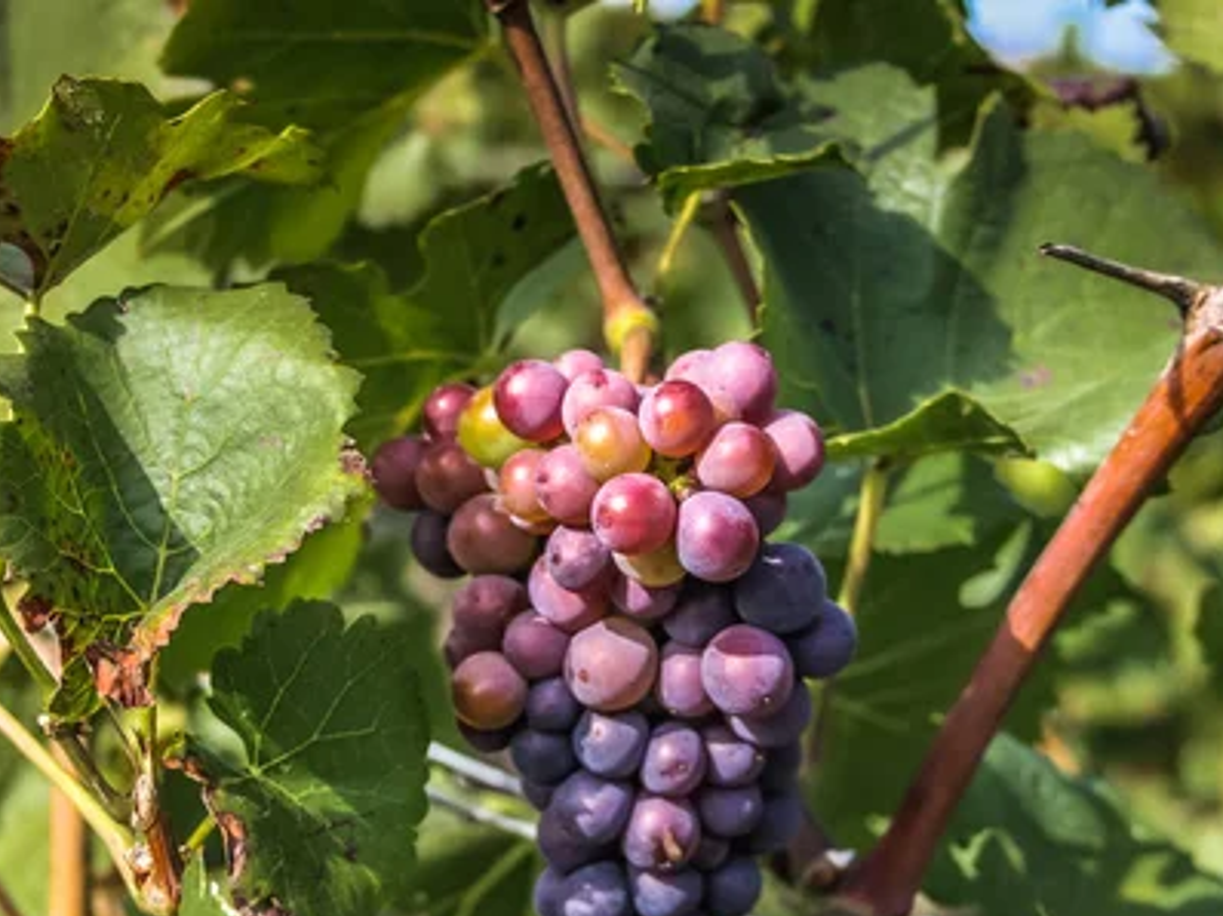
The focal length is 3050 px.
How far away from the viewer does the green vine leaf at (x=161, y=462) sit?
Close to 67.0 cm.

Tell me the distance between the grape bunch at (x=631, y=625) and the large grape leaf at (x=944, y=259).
Around 17.3 cm, point to point.

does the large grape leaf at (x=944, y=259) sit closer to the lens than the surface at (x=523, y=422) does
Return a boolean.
false

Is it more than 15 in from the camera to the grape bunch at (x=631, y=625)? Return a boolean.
true

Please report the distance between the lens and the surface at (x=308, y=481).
It's roughly 65.9 cm from the lens.

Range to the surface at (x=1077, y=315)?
I'd estimate 80.2 cm.

